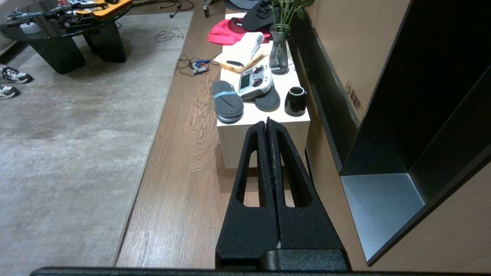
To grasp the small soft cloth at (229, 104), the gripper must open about 11.3 centimeters.
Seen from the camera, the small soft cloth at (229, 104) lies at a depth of 103.4 centimeters.
